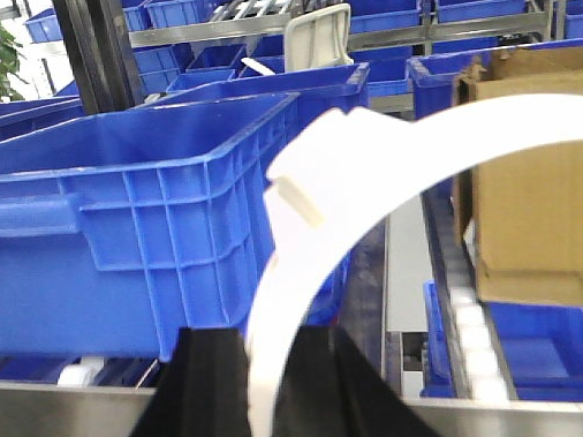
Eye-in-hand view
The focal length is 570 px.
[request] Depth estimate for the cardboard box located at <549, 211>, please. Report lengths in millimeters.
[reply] 481 mm
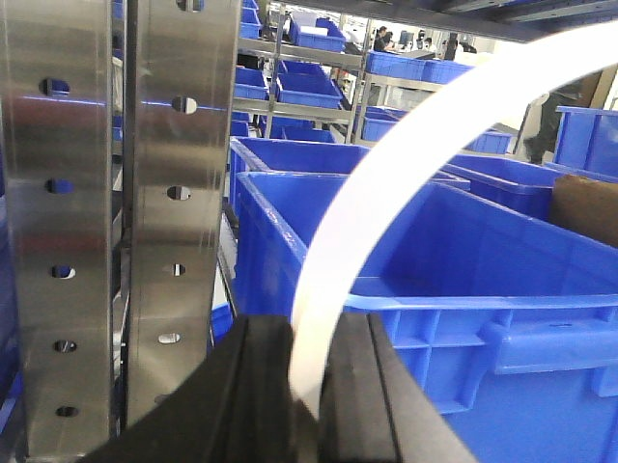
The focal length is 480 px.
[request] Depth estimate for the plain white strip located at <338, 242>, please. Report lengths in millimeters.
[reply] 98 mm
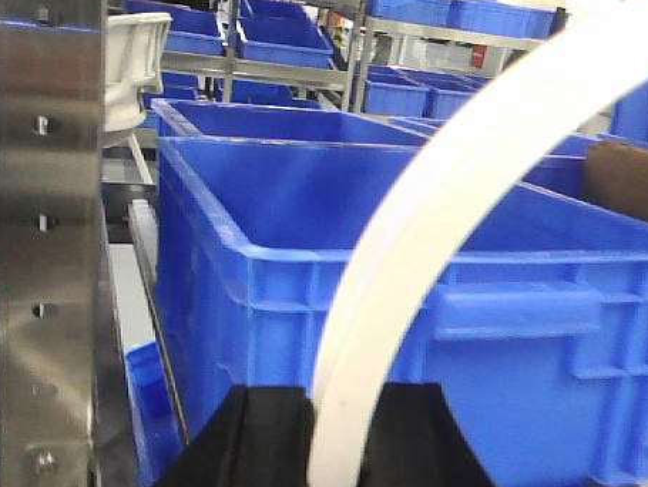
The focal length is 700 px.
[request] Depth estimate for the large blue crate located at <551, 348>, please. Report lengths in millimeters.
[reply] 453 mm
